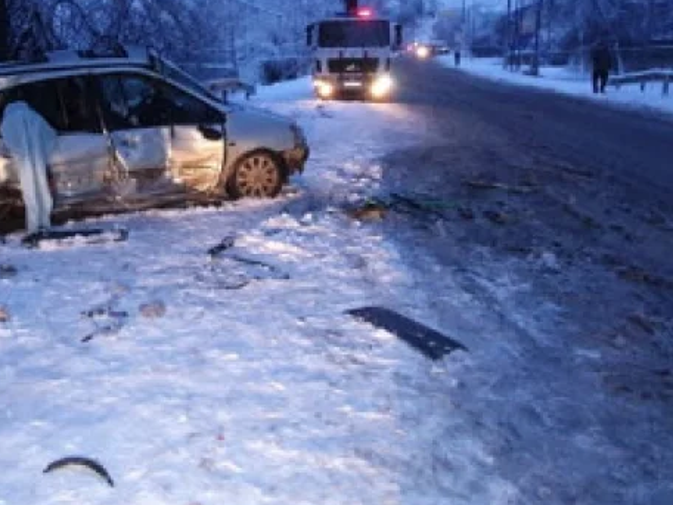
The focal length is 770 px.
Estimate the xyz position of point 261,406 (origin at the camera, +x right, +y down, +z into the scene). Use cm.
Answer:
(-38, 73, 371)

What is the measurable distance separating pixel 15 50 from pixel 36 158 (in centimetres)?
593

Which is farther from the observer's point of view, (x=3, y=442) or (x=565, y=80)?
(x=565, y=80)

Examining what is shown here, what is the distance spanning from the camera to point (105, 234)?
6559 mm

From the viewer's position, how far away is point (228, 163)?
783 cm

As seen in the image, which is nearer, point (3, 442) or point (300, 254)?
point (3, 442)

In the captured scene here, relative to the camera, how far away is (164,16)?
13195 millimetres

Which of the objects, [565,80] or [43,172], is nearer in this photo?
[43,172]

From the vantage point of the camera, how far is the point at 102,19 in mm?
12251

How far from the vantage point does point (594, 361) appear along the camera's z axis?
176 inches

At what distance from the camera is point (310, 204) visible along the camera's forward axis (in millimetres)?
8044

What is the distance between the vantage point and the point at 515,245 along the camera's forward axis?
6745mm

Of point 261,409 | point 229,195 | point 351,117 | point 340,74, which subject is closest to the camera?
point 261,409

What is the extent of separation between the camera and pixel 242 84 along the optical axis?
56.3ft

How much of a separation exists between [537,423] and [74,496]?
210cm

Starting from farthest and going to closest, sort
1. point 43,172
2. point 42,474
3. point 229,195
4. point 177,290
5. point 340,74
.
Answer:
point 340,74, point 229,195, point 43,172, point 177,290, point 42,474

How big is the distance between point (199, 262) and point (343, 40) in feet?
56.2

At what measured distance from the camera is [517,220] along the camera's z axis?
7.63m

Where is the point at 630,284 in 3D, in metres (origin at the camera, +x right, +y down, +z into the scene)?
(1.97, 0.21, 5.77)

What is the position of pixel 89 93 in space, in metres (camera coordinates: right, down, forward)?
(-2.31, -1.47, 6.84)

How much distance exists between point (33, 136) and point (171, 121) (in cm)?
142

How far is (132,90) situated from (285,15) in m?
63.8

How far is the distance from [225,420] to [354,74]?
1913 centimetres
